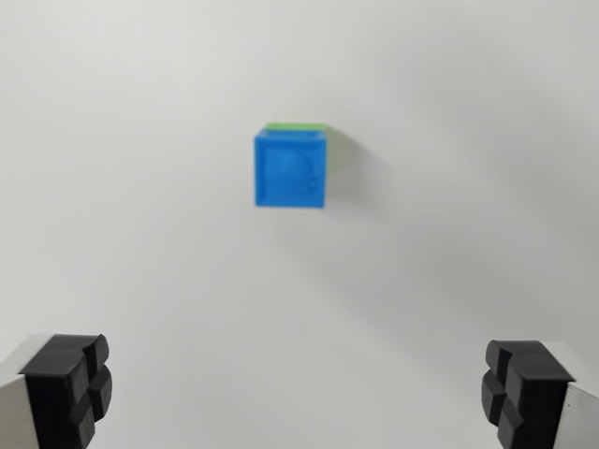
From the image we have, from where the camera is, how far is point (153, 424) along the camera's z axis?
0.54m

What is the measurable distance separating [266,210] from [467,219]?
0.20 metres

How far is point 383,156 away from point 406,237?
86 mm

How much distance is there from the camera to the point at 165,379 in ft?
1.71

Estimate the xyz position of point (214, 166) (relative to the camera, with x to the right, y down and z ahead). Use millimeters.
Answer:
(-89, -58, 457)

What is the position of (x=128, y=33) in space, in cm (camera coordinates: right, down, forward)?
(-15.8, -17.1, 42.3)

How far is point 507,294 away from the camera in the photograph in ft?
1.62

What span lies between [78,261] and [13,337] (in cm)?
11.6

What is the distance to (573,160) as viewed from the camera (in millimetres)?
458

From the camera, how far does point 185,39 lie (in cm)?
42.5

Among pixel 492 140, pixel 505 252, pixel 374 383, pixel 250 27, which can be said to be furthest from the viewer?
pixel 374 383

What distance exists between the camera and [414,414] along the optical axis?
0.54 metres

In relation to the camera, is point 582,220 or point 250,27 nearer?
point 250,27

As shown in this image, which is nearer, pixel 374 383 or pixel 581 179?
pixel 581 179

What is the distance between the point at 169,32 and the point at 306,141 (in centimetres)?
17.8

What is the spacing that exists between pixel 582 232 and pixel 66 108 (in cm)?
51.1

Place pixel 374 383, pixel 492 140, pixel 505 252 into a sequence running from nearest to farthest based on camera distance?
pixel 492 140
pixel 505 252
pixel 374 383

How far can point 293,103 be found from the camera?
441 millimetres

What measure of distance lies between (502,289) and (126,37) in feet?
1.43

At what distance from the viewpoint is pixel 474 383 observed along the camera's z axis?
52.3cm

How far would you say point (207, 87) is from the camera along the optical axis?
0.44 m

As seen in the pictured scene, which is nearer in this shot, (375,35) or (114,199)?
(375,35)

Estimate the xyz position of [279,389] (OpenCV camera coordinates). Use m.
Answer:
(-0.031, 0.181, 0.526)
